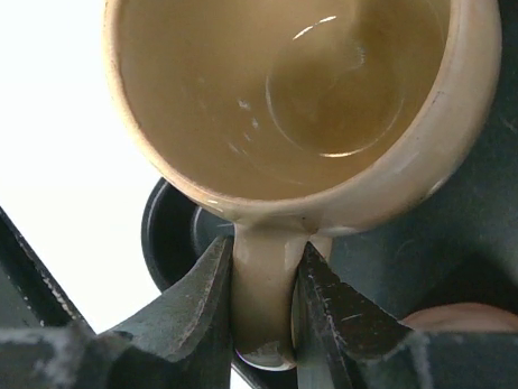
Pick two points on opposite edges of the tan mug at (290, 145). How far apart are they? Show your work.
True size: about 7.5 cm
Edges: (139, 145), (470, 145)
Size in the image = 470 - 139 = 331 px
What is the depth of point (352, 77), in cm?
15.1
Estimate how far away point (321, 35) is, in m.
0.152
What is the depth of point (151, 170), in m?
0.260
